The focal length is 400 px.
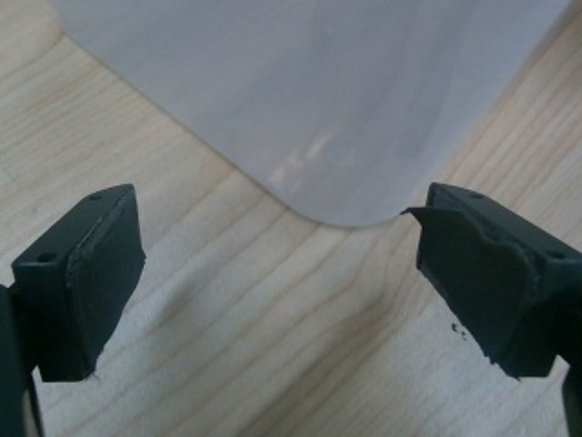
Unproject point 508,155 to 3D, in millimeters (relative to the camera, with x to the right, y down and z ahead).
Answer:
(76, -22, 146)

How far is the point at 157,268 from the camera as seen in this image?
0.388 ft

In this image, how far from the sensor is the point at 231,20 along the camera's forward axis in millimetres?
168

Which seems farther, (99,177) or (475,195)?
(99,177)

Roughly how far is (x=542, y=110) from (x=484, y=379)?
10.4 cm

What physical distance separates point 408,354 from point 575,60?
0.141m

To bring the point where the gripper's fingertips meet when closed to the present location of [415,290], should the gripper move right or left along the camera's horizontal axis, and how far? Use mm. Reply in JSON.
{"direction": "right", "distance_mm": 37}

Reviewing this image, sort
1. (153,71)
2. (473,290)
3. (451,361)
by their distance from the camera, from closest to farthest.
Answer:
(473,290), (451,361), (153,71)

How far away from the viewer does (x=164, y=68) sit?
0.154m

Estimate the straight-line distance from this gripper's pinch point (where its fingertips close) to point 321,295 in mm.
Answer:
24

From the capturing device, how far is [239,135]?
141mm

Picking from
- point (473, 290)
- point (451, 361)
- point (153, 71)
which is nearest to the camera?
point (473, 290)

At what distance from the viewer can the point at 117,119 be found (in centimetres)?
14.2

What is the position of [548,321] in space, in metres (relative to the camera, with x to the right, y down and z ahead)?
(0.046, 0.019, 0.076)

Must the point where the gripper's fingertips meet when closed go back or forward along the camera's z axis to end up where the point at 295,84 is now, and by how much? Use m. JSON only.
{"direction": "forward", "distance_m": 0.042}

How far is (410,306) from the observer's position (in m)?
0.119

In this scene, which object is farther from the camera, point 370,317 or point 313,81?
point 313,81

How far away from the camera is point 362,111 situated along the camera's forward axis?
0.150 metres

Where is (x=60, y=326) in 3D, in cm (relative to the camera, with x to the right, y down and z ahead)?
(-4.2, 2.0, 6.7)

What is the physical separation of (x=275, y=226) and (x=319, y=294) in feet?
0.083

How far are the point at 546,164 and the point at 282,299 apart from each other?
10.4 centimetres

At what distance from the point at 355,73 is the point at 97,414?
5.72 inches

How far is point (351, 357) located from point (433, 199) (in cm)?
4.8

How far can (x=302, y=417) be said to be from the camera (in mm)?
104

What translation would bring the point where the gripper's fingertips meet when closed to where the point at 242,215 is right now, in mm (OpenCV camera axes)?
(-15, -3, 16)

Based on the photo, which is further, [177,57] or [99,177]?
[177,57]

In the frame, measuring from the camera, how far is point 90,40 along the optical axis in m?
0.158
